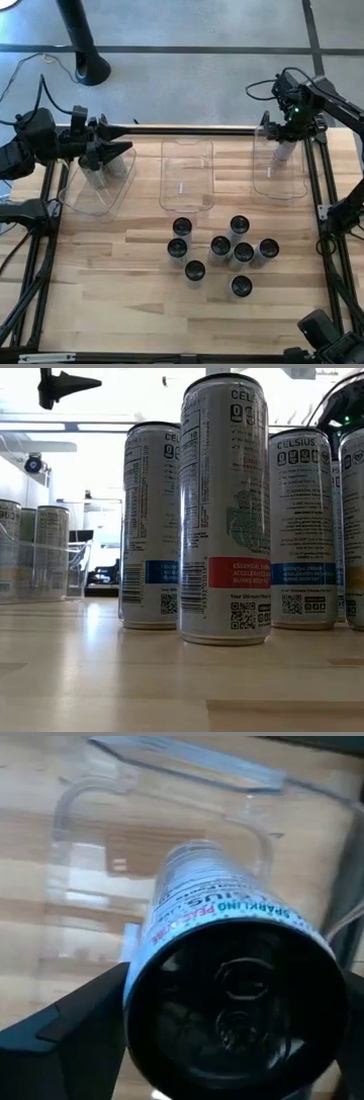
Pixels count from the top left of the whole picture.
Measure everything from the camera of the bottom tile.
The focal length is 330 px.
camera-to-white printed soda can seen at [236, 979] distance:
8.3 centimetres
